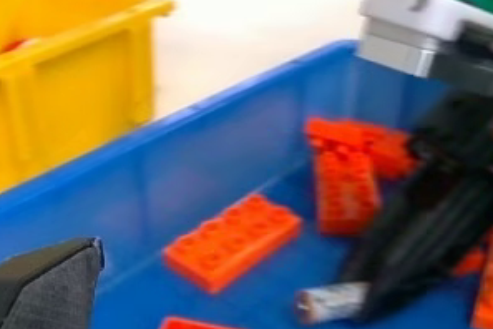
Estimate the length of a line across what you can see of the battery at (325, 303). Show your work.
Actual size ~ 2.7 cm
Opposite edges: (296, 309), (363, 297)
Apparent size = sqrt((363 - 296)**2 + (309 - 297)**2) = 68 px
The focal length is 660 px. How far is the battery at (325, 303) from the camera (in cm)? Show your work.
Depth = focal length * actual size / apparent size = 660 * 2.7 / 68 = 26.2 cm
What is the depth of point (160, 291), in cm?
27.5
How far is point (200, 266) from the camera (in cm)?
27.7
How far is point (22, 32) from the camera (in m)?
0.423
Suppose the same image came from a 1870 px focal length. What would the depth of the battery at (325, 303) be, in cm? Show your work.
Depth = focal length * actual size / apparent size = 1870 * 2.7 / 68 = 74.2 cm
